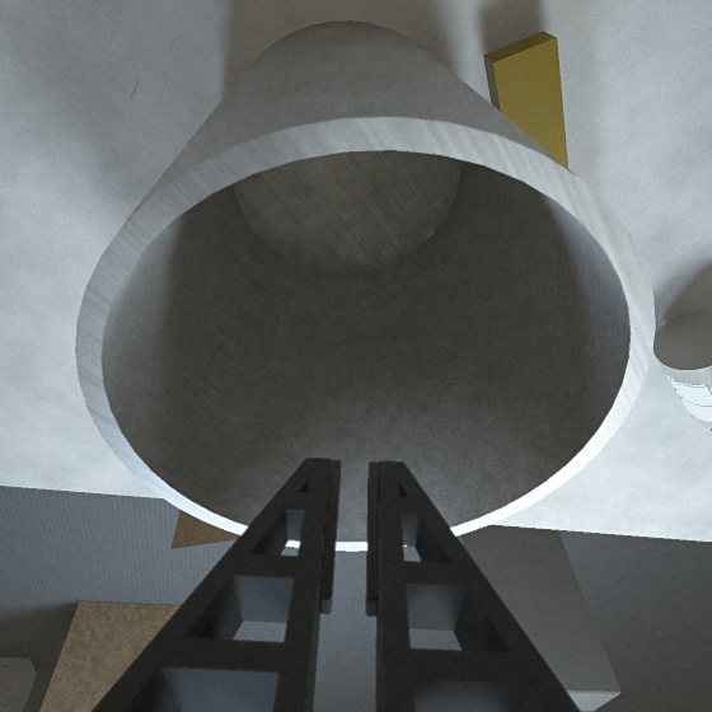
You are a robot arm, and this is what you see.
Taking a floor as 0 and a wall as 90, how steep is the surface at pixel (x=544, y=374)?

88 deg

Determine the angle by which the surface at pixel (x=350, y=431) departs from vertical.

2 deg

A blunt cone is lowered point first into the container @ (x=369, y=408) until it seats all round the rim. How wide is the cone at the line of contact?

118 millimeters

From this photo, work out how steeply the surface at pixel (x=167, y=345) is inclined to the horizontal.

88 deg

